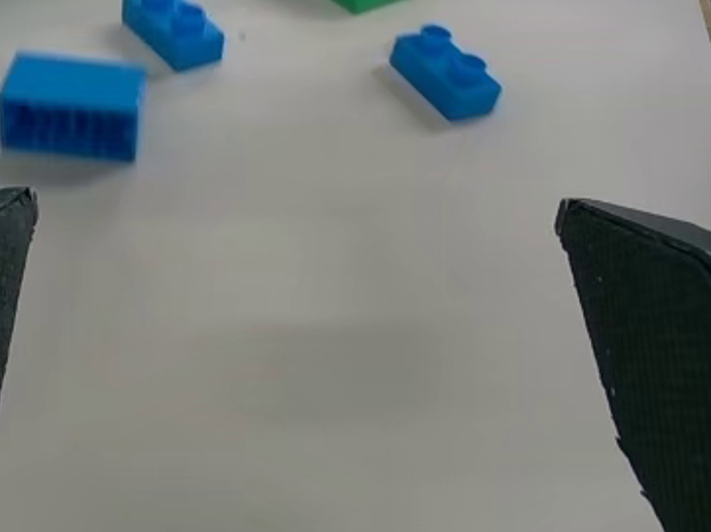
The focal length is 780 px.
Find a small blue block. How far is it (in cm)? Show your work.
Pixel: (169, 22)
Edge pixels: (151, 48), (193, 4)
Apparent size = sqrt((193 - 151)^2 + (48 - 4)^2) = 61 px
True size: about 1.8 cm
Distance = focal length * true size / apparent size = 780 * 1.8 / 61 = 23.0 cm
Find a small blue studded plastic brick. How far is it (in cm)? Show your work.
Pixel: (59, 105)
Edge pixels: (65, 153), (74, 59)
Apparent size = sqrt((74 - 65)^2 + (153 - 59)^2) = 94 px
True size: about 2.3 cm
Distance = focal length * true size / apparent size = 780 * 2.3 / 94 = 19.1 cm
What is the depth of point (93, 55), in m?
0.223
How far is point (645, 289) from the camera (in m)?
0.082
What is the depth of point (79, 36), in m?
0.229
